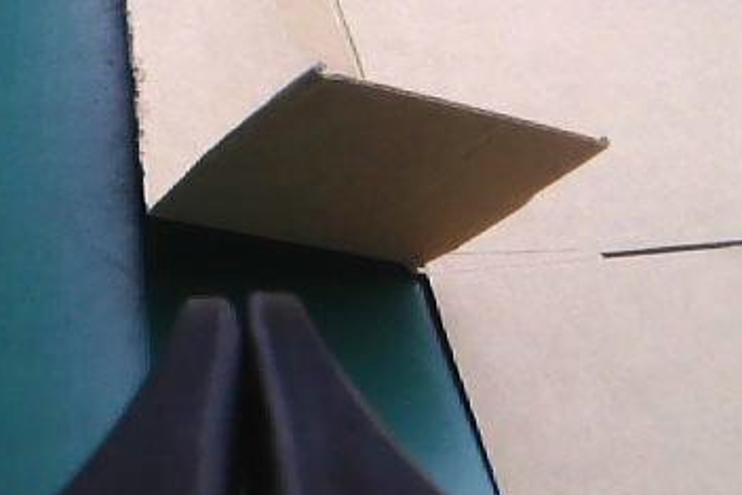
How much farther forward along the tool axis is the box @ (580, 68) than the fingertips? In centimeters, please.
28.9 centimeters in the pointing direction.
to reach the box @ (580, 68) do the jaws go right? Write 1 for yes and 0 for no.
1
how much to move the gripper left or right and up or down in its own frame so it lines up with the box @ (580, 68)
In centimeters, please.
It's 13.8 centimeters right and 6.3 centimeters down.
